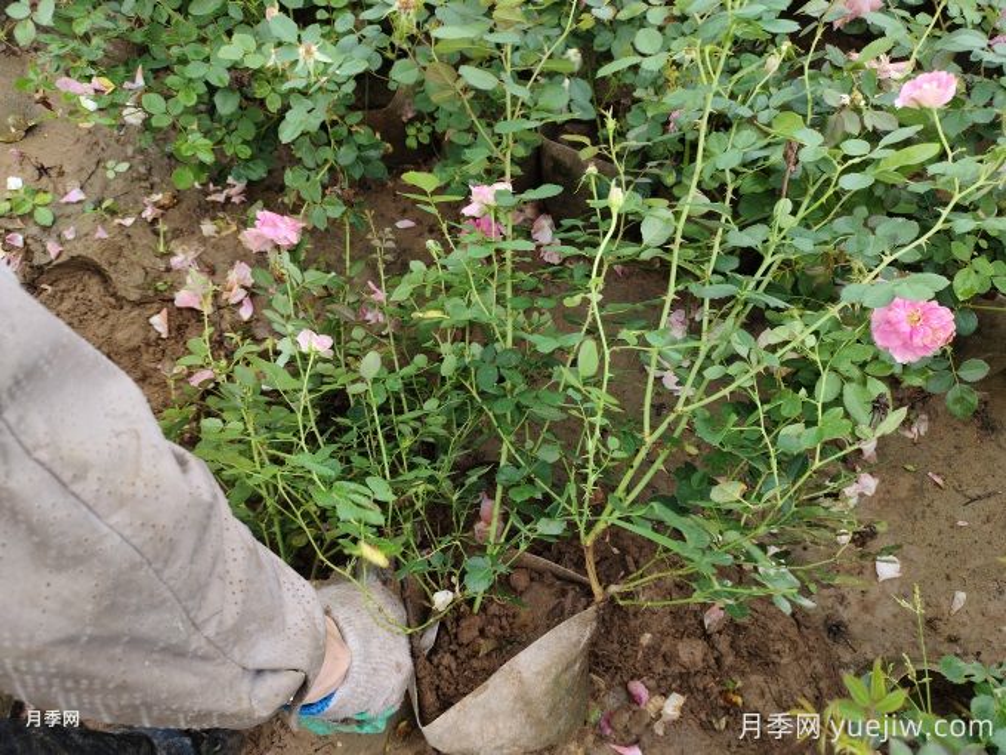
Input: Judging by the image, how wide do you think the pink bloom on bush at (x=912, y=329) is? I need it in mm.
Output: 56 millimetres
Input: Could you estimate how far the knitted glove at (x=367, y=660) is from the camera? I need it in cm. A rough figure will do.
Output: 85 centimetres
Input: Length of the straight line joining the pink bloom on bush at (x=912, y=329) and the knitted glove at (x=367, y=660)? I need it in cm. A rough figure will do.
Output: 46 centimetres
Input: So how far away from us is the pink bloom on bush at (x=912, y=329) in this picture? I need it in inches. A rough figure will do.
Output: 30 inches
